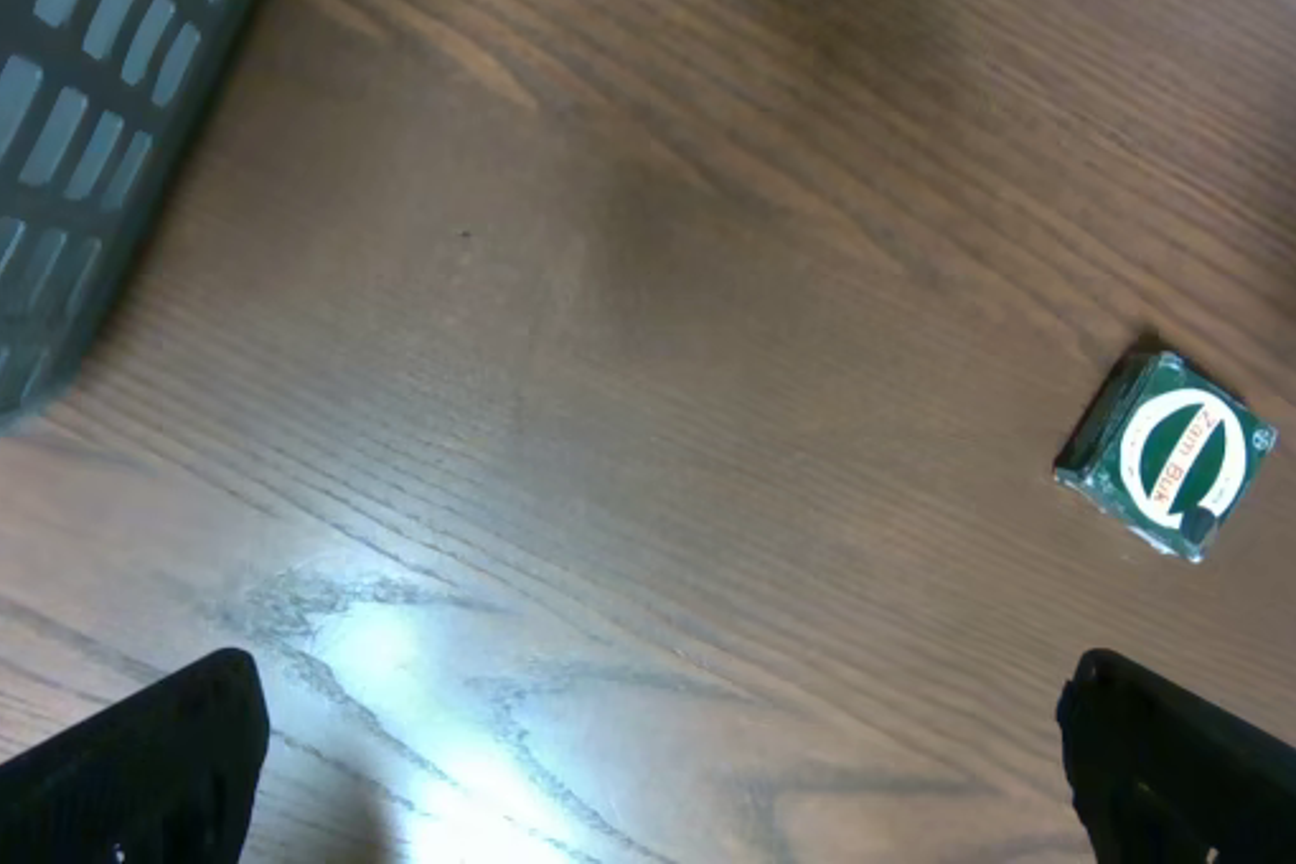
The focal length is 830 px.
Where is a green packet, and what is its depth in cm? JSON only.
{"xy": [1167, 448], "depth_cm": 32.6}
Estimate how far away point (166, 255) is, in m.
0.30
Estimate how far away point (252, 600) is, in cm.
31.0
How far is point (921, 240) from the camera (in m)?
0.34
